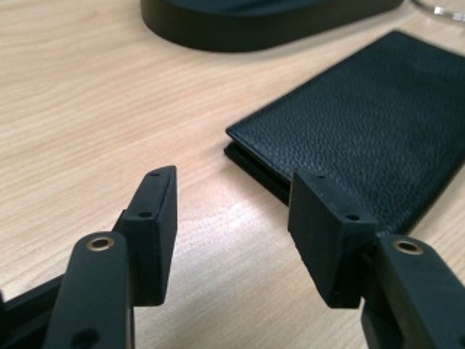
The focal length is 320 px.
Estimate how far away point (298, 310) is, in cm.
12.6
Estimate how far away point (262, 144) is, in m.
0.167
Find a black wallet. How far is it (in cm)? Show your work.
Location: (381, 125)
Endpoints: (320, 75), (450, 180)
Size in the image = √((450 − 320)² + (180 − 75)²) = 167 px
Real size ≈ 9.8 cm
Distance from the camera = focal length × real size ÷ size in the image = 320 × 9.8 ÷ 167 = 18.8 cm
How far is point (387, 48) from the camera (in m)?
0.237
